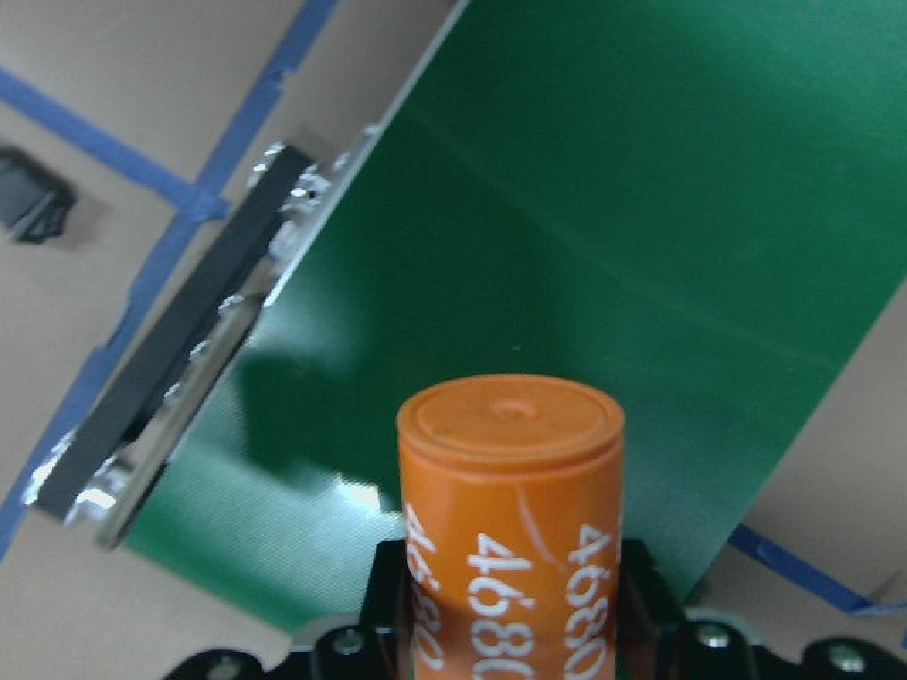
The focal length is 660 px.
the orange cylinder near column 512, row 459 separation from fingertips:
5.5 cm.
